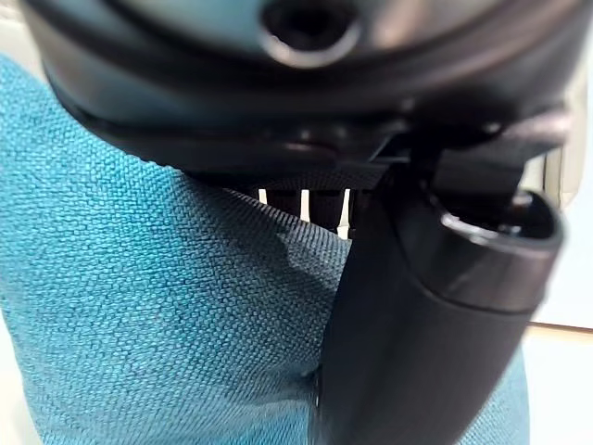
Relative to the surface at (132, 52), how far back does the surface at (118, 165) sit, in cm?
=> 3.3 cm
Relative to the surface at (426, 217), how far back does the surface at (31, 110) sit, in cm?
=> 2.5 cm
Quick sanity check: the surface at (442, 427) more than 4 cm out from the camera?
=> yes
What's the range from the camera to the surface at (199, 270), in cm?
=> 7.6 cm
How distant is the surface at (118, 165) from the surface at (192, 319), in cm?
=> 4.7 cm
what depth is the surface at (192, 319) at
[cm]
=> 7.4 cm
